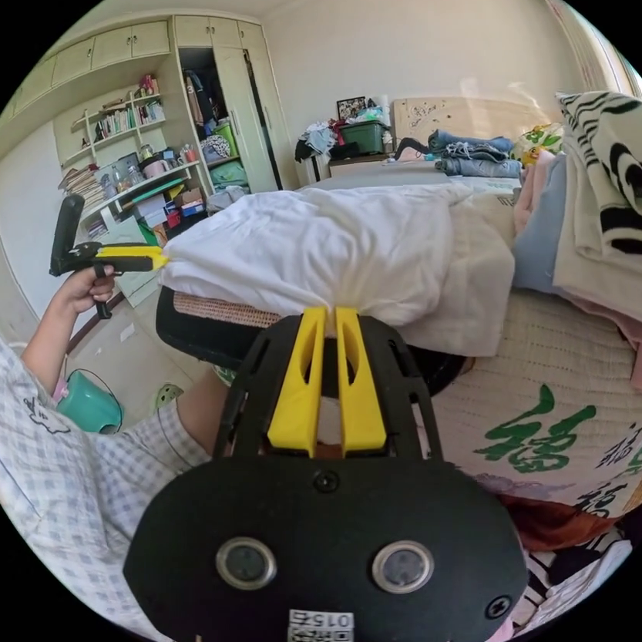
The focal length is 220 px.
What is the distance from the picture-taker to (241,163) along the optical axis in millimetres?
1877

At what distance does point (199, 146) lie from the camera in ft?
4.687

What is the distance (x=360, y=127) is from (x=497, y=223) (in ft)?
6.917

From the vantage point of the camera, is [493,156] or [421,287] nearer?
[421,287]

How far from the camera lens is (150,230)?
60.67 inches

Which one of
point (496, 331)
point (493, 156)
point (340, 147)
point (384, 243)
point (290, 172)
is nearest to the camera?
point (496, 331)

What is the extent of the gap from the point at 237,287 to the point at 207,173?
221.3 centimetres

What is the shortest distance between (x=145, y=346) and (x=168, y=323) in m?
1.158

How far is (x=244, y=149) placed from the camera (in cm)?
181.3

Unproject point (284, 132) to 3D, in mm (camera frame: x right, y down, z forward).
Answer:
(-477, -2299, 2033)

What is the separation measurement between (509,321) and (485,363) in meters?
0.033

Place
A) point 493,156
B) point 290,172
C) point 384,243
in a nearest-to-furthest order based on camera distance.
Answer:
point 384,243 → point 493,156 → point 290,172

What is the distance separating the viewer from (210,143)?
152.8cm

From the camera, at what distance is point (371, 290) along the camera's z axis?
0.455ft

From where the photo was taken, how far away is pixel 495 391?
0.371 feet

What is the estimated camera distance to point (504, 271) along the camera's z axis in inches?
3.88

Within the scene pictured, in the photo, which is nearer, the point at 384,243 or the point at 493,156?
the point at 384,243

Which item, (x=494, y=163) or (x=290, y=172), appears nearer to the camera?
(x=494, y=163)

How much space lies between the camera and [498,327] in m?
0.102

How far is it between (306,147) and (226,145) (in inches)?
33.21

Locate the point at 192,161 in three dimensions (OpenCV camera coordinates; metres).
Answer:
(-1.215, -1.466, 1.471)

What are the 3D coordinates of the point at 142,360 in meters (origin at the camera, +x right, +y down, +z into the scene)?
(-0.991, 0.222, 0.949)

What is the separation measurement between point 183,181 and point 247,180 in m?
0.702
